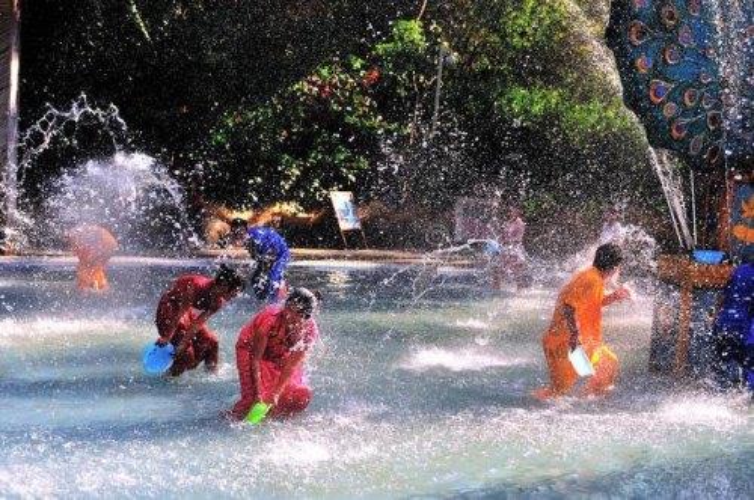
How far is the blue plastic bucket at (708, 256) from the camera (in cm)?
744.5
